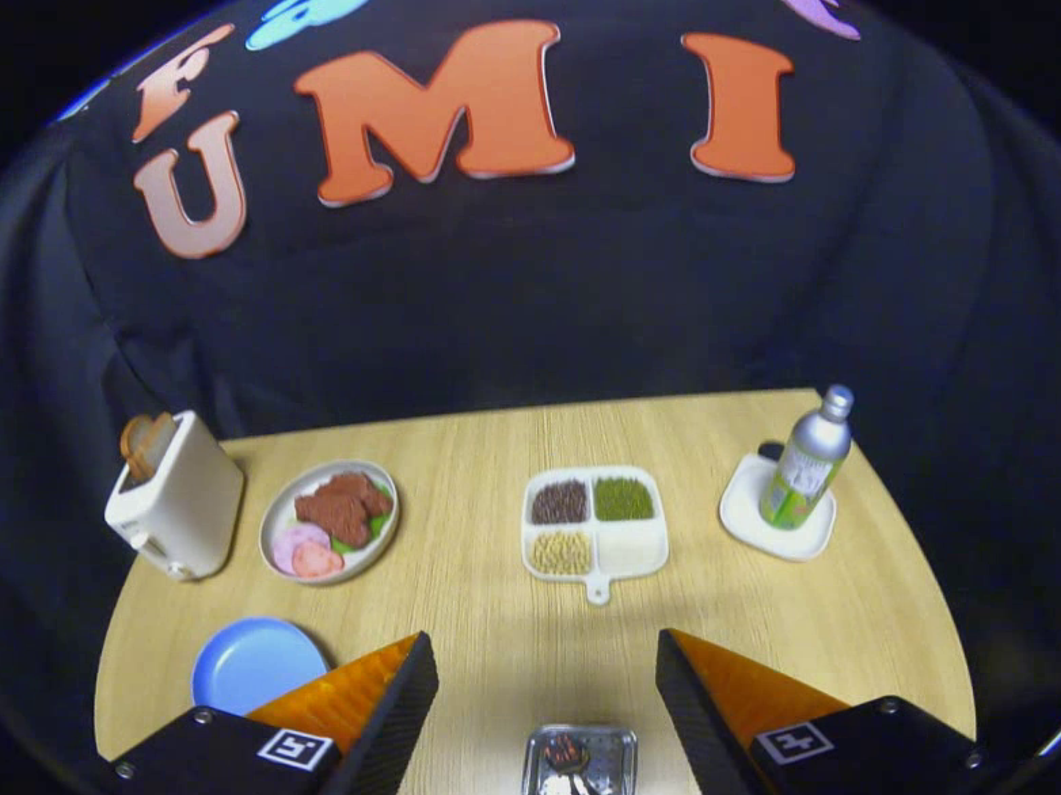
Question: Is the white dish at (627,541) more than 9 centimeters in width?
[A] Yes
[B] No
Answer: A

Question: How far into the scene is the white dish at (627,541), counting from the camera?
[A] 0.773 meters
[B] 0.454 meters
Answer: B

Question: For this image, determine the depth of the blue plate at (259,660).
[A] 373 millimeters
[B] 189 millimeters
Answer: A

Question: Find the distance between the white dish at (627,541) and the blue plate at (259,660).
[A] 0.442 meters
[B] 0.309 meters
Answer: A

